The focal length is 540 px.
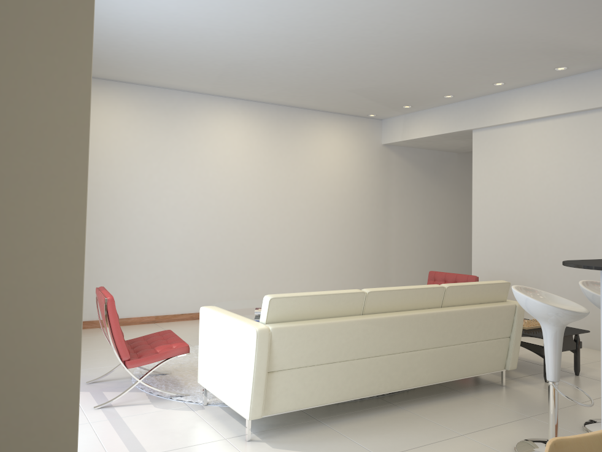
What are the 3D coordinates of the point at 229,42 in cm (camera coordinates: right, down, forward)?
(-72, -186, 542)

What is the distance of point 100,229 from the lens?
7.00m

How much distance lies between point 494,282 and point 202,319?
2.42m

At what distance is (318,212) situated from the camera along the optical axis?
343 inches

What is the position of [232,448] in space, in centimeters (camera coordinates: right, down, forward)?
(-42, 136, 343)

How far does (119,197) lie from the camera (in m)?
7.11

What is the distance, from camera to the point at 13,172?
132 centimetres

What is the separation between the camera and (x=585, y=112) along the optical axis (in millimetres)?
6313

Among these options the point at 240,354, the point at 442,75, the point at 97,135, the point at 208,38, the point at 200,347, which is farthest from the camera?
the point at 97,135

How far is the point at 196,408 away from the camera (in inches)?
163

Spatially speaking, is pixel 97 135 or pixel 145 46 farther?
pixel 97 135

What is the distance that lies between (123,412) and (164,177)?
13.1 ft

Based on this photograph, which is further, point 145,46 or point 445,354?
point 145,46

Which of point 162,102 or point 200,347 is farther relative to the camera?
point 162,102

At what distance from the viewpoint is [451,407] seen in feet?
13.9

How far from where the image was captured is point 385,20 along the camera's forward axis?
15.5 ft

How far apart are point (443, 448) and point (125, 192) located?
5.20 m

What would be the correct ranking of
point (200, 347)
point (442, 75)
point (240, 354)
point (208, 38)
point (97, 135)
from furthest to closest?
1. point (97, 135)
2. point (442, 75)
3. point (208, 38)
4. point (200, 347)
5. point (240, 354)

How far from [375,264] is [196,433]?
6051mm

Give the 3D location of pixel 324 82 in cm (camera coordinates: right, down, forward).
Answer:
(31, -185, 692)

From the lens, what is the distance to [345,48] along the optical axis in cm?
553

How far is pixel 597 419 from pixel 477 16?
3.30 m

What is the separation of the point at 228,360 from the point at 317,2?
2875 millimetres
